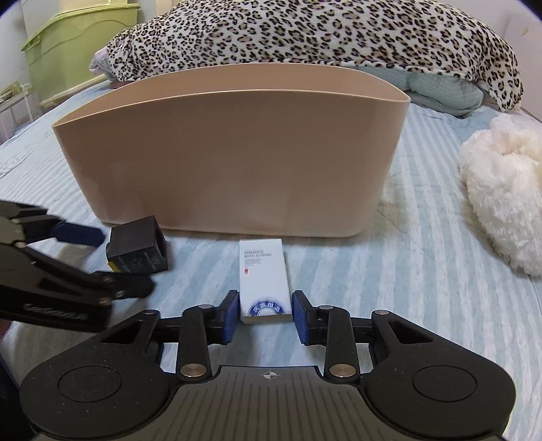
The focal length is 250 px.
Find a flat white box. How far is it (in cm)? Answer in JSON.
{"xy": [264, 280], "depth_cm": 14.4}
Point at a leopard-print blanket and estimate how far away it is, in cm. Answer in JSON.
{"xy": [305, 34], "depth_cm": 49.7}
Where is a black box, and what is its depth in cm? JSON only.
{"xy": [137, 249], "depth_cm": 16.4}
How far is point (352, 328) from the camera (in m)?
0.080
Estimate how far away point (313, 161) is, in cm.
14.5
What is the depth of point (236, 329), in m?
0.144
